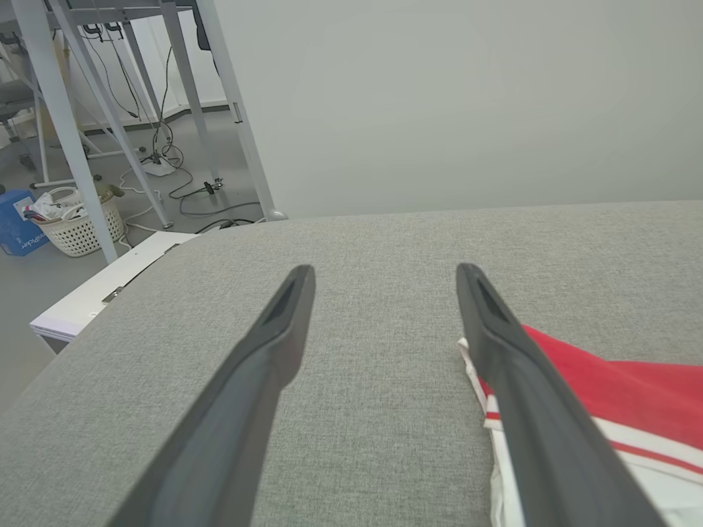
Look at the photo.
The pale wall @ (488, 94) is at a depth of 51.8 centimeters.
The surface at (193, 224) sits 135.5 centimeters from the camera.
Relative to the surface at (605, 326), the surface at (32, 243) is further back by 116.6 centimeters.
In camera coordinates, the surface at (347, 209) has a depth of 70.0 centimeters.
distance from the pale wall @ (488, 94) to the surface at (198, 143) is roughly 211.1 centimeters
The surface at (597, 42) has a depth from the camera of 44.6 centimeters.
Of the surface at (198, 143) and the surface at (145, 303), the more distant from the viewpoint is the surface at (198, 143).
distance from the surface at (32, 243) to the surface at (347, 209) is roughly 140.5 centimeters
